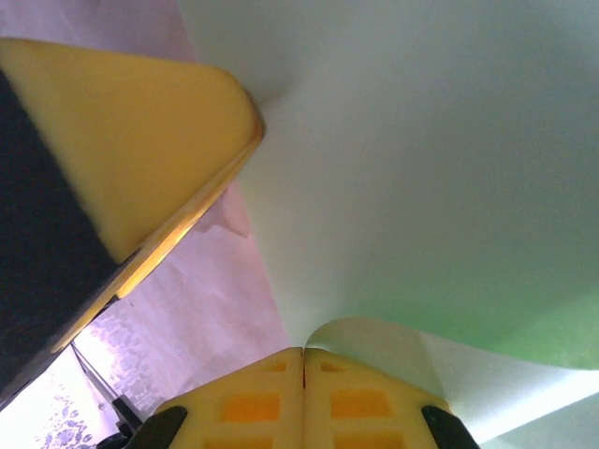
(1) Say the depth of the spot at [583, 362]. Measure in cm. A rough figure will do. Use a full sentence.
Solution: The distance from the camera to the spot at [583, 362] is 6 centimetres.
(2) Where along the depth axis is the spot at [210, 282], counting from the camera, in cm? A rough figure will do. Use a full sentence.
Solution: The spot at [210, 282] lies at roughly 15 centimetres from the camera.
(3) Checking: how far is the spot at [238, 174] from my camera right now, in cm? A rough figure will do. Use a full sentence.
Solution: In this image, the depth of the spot at [238, 174] is roughly 11 centimetres.
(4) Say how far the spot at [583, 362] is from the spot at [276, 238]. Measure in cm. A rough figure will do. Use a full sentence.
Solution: The real-world distance between the spot at [583, 362] and the spot at [276, 238] is approximately 7 centimetres.
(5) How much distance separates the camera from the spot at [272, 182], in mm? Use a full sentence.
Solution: From the lens, the spot at [272, 182] is about 100 millimetres away.
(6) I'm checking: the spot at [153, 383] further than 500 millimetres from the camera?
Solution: No
